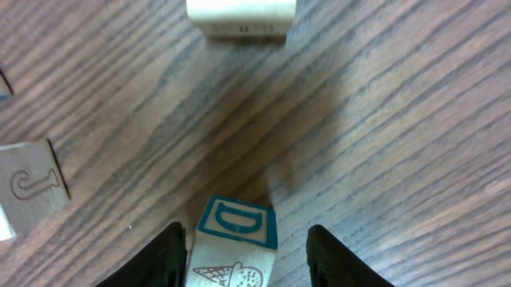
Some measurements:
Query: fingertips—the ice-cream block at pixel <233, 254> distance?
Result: 10 millimeters
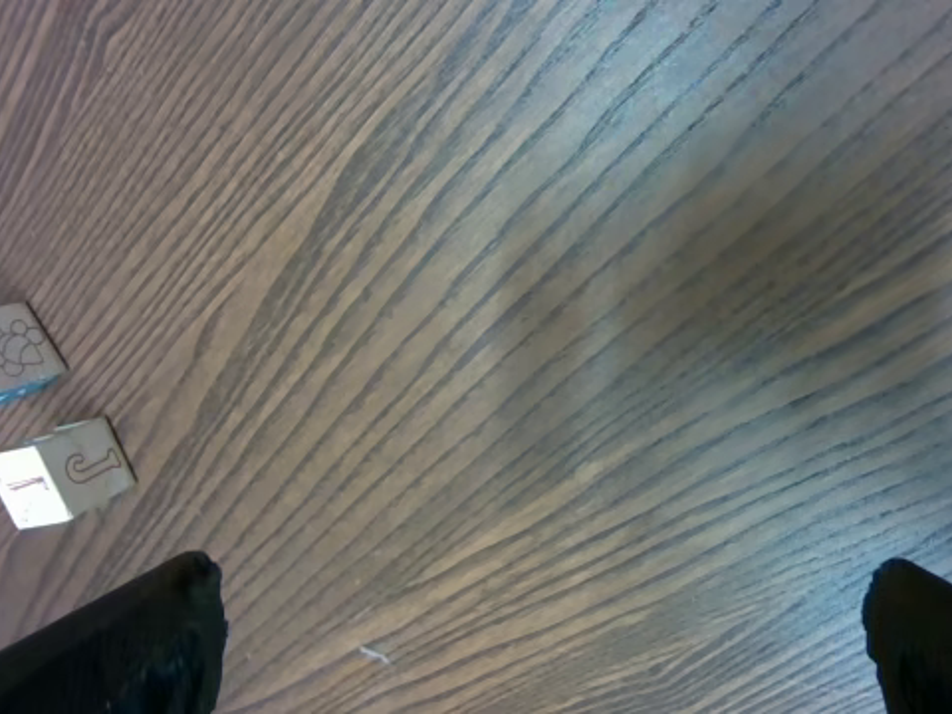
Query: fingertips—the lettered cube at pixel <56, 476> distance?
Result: 230 millimeters
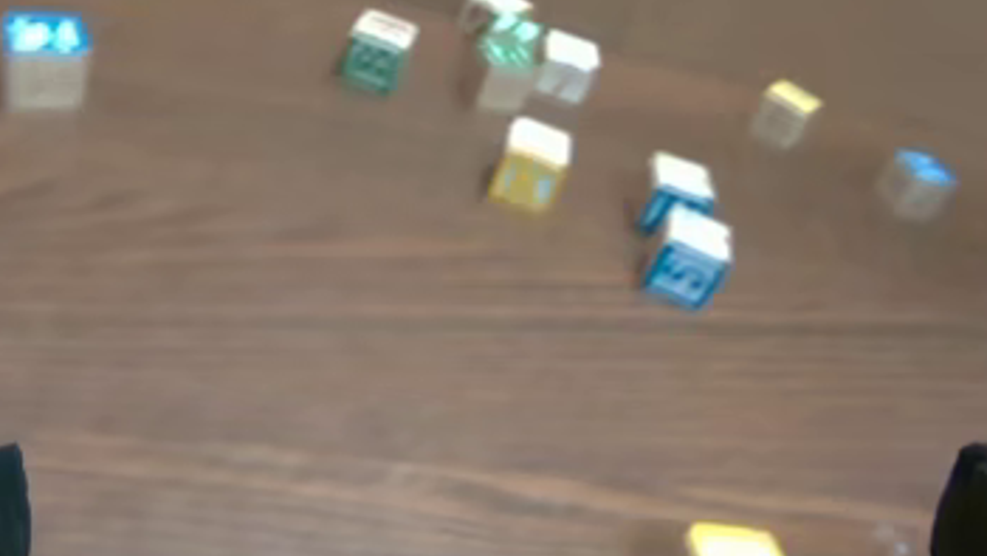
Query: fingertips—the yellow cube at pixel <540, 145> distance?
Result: 350 millimeters
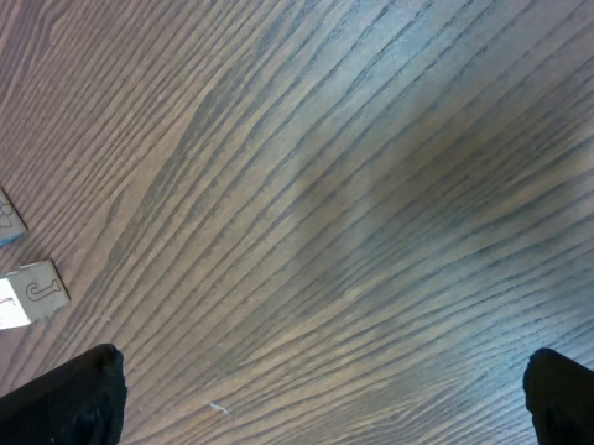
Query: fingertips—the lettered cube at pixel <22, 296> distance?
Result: 229 millimeters
